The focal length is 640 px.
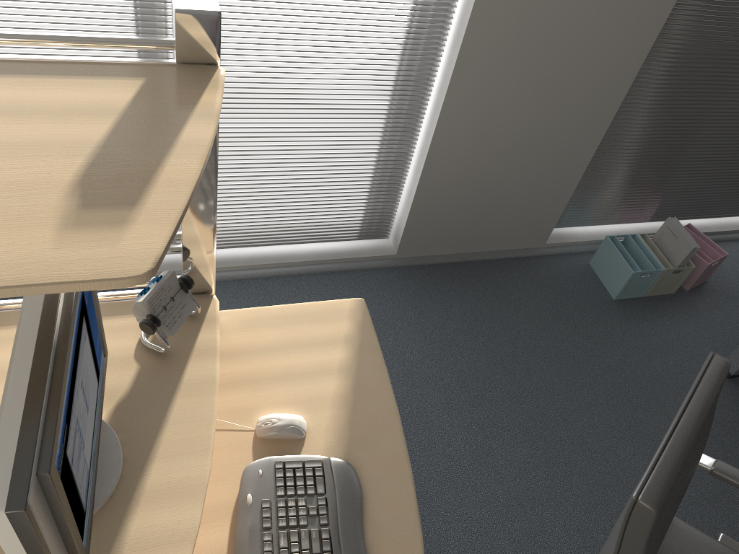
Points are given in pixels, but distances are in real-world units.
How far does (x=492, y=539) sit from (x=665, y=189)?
79.9 inches

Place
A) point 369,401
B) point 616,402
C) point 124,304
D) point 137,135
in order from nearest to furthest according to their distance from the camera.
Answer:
1. point 137,135
2. point 124,304
3. point 369,401
4. point 616,402

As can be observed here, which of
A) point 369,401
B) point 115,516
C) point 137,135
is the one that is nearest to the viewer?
point 137,135

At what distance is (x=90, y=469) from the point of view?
3.47 ft

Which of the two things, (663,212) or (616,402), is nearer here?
(616,402)

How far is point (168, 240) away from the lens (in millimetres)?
785

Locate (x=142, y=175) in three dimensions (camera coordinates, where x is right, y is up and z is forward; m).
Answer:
(-0.30, 0.14, 0.85)

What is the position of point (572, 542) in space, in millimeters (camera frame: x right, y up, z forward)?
(696, -909, 2194)

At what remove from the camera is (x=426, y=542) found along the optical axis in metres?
2.10

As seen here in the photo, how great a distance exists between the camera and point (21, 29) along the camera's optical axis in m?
1.84

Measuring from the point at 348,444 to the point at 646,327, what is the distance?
203 cm

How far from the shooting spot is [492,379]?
2.61m

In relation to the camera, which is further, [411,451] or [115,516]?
[411,451]

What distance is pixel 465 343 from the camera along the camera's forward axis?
2713 mm

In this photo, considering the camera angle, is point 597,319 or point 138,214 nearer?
point 138,214

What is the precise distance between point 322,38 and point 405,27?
0.94 feet

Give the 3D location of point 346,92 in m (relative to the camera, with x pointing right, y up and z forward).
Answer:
(-0.08, 0.66, 2.29)

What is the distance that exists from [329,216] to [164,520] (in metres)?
1.75

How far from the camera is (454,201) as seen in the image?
2.77 metres

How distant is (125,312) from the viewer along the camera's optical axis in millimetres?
1411

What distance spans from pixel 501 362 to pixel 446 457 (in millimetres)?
538

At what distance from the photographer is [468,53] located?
2228mm

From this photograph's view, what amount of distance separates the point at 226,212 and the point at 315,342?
107 centimetres
